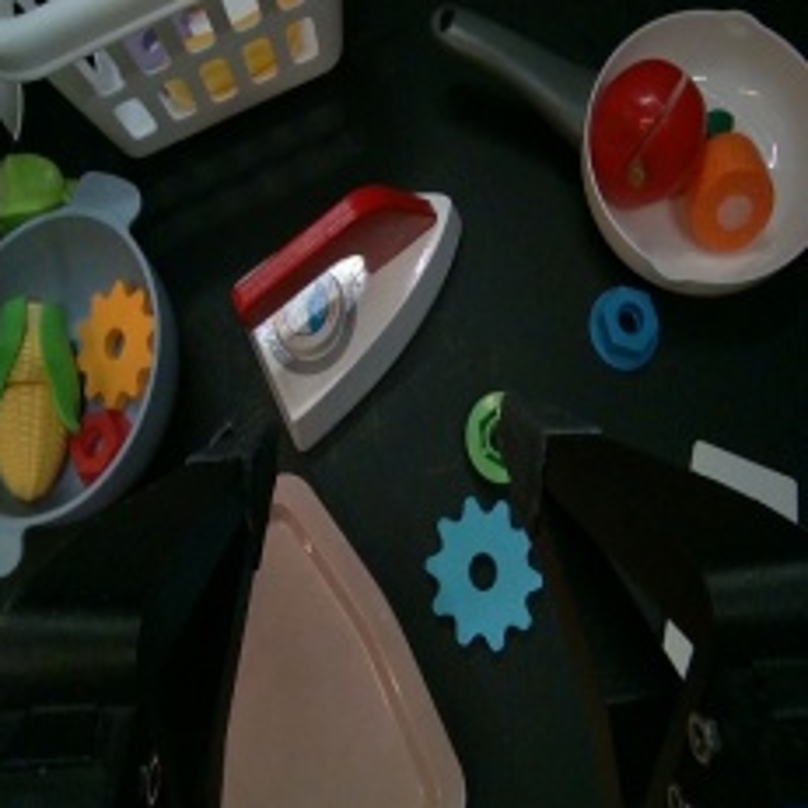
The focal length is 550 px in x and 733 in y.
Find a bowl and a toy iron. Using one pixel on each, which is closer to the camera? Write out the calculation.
Bowl: at (68, 257), depth ≈ 29.0 cm
Toy iron: at (337, 306), depth ≈ 26.3 cm
Compare the depths: 26.3 < 29.0
Closer to the camera: toy iron
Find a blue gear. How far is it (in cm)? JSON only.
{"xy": [477, 610], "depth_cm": 24.9}
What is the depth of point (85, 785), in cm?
6.3
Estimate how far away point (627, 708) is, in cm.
10.0
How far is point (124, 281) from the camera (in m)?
0.295
